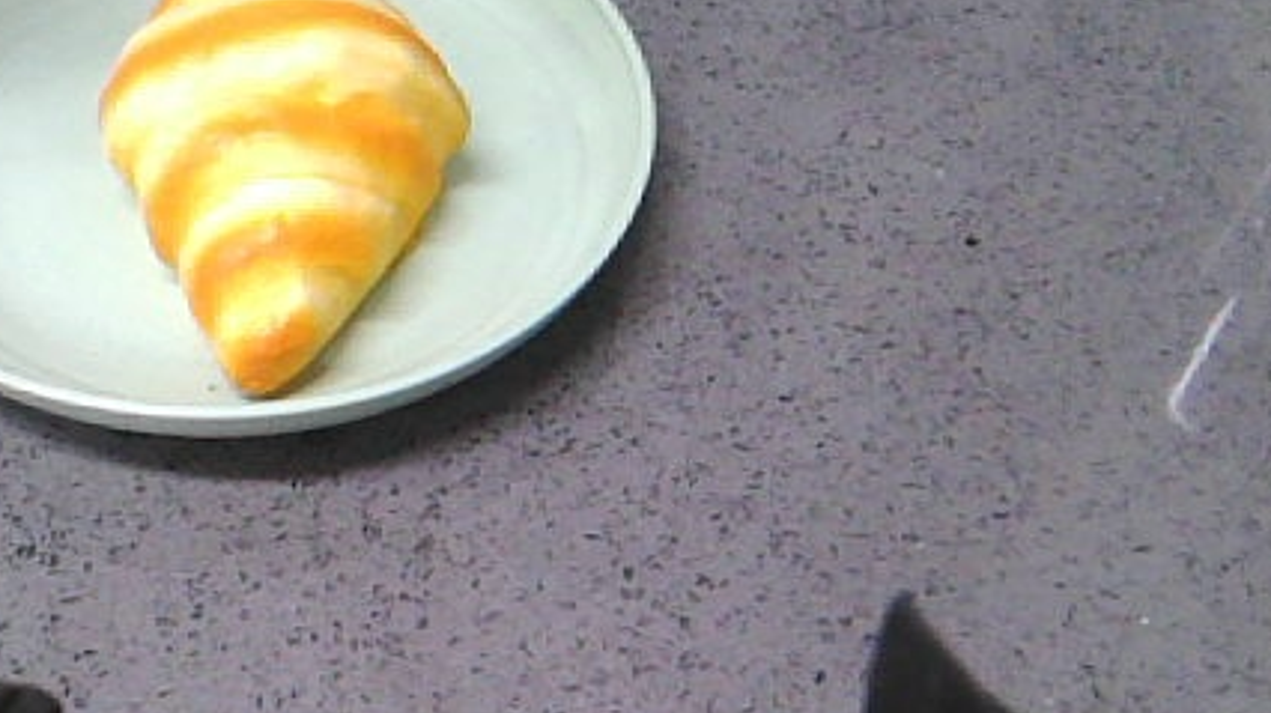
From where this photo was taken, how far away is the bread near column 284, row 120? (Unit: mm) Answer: 313 mm
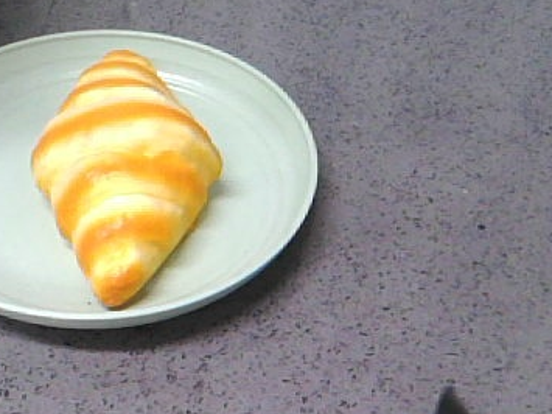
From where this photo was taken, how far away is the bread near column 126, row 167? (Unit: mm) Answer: 316 mm
